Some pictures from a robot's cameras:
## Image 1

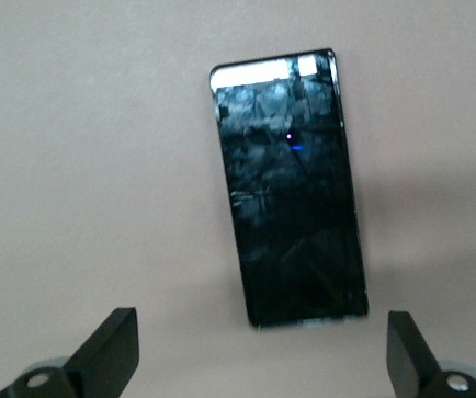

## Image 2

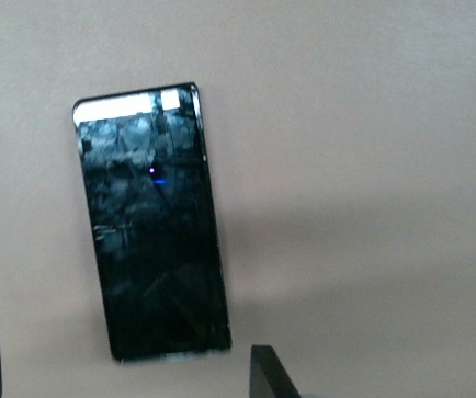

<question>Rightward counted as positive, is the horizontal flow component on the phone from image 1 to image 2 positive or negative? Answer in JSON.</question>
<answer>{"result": "negative"}</answer>
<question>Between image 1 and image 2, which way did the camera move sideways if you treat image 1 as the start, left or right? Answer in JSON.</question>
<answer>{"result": "right"}</answer>
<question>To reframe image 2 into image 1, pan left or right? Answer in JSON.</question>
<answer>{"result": "left"}</answer>
